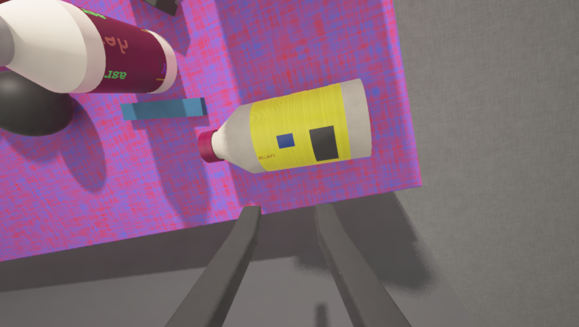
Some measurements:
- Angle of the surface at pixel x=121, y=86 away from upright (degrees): 0
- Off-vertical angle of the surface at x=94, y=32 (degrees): 0
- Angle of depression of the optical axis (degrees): 70
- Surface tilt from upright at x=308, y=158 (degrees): 50
